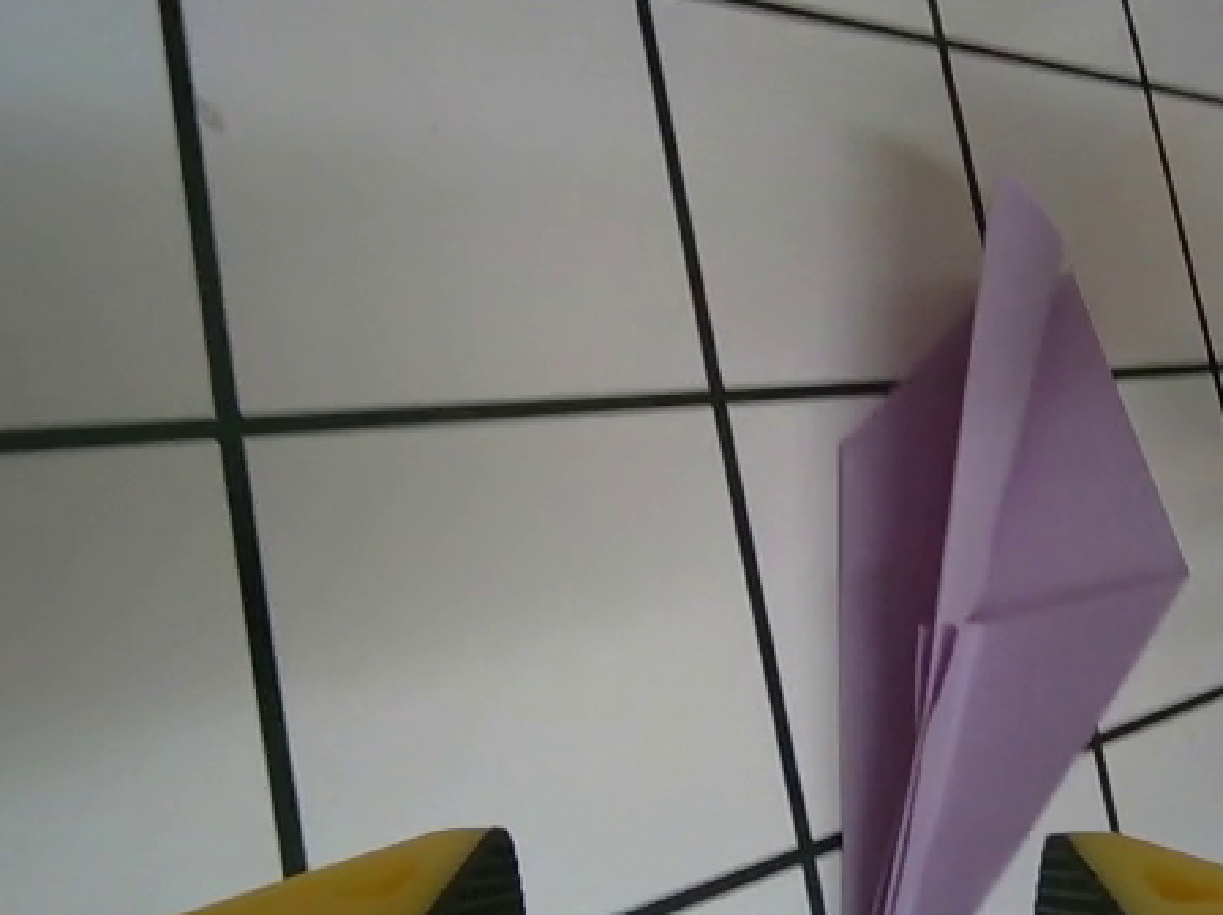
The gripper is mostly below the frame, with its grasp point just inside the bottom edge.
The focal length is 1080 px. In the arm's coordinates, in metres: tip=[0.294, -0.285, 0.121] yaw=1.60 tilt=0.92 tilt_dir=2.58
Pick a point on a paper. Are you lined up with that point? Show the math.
Paper: pixel (1014, 570)
Going straight down, the gripper lands at: (380, 830)
Gap right in the image ~ 0.149 m
Gap up in the image ~ 0.060 m
Image right, in the arm's axes = (cos(yaw), sin(yaw)) = (cos(1.60), sin(1.60)) = (-0.029, 1.000)
Image up, in the arm's axes = (-sin(yaw), cos(yaw)) = (-1.000, -0.029)
Move = gap right * image right + gap up * image up = 0.149 * (-0.029, 1.000) + 0.060 * (-1.000, -0.029) = (-0.064, 0.147) m
New position = tip + move = (0.294, -0.285) + (-0.064, 0.147) = (0.230, -0.138) m
Distance to move = sqrt((-0.064)**2 + 0.147**2) = 0.160 m
Lined up (within 0.02 m)? 0.160 >= 0.02, so no
